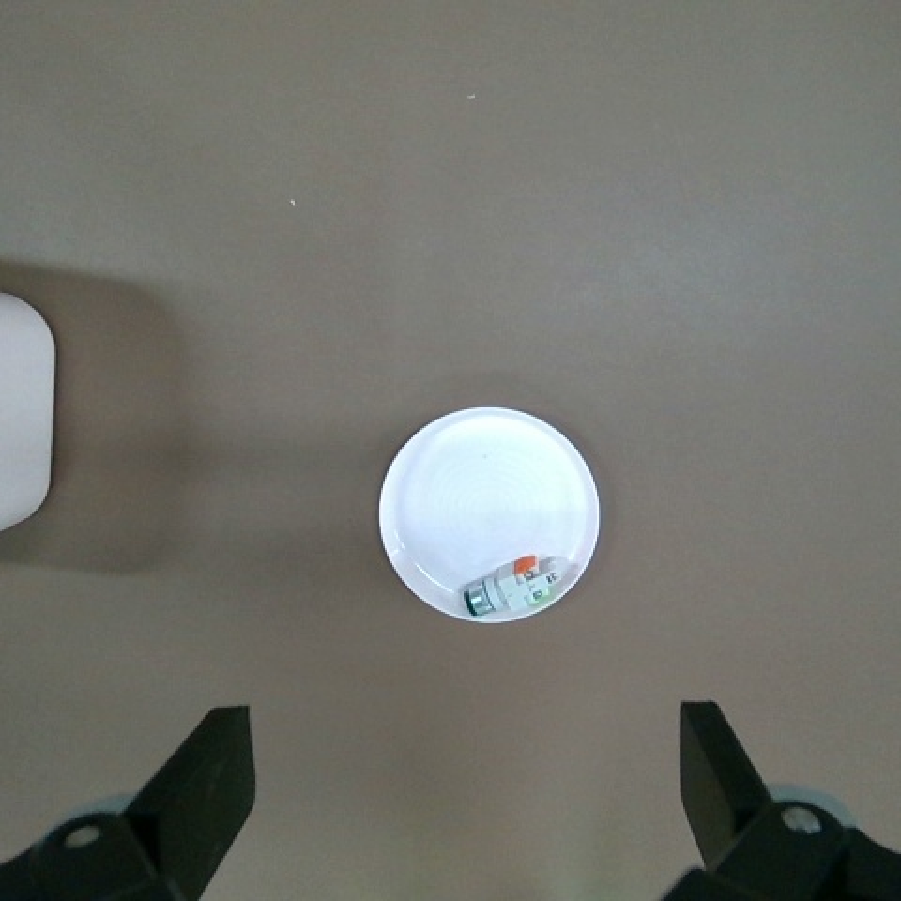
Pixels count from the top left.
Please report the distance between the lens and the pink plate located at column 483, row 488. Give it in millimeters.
620

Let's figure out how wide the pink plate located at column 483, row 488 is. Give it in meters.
0.185

